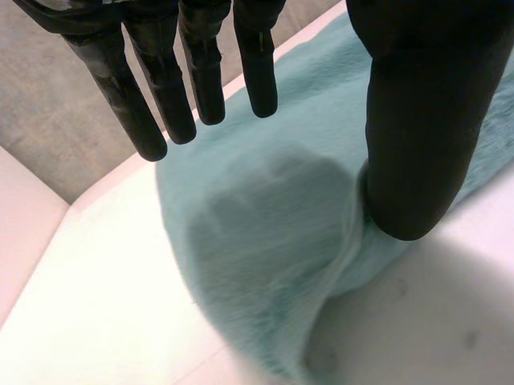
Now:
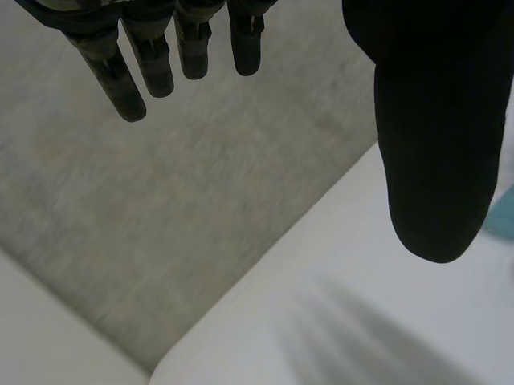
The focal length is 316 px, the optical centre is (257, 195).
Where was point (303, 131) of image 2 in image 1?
out of view
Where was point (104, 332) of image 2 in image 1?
[19, 156]
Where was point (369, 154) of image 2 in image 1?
[325, 15]
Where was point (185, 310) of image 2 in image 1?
[111, 147]
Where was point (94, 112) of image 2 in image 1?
out of view
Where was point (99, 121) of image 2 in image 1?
out of view
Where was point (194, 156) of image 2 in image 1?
out of view
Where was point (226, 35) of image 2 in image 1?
out of view
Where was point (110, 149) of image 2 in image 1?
out of view
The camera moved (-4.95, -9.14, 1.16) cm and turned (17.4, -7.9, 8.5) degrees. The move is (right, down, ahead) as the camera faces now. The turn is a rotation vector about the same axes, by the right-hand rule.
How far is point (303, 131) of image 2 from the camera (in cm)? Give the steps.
Match in image 1: out of view, so can't triangulate
Depth by eye ≈ 63.9 cm
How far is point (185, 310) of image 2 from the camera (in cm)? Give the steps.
Match in image 1: (111, 147)
Lens distortion: small
With the camera's turn undone = (111, 147) rotated by (-17.4, 7.9, -8.5) degrees = (162, 262)
Parallax in y = 262 − 310 = -48 px
Pixels from centre = 262 − 195 = 67 px
Depth = (focal length × move down − pixels from centre × move ahead) / parallax = (316 × (-9.14) − 67 × 1.16) / (-48) = (-2888.24 − 77.72) / (-48) = -2965.96 / (-48) = 61.8 cm
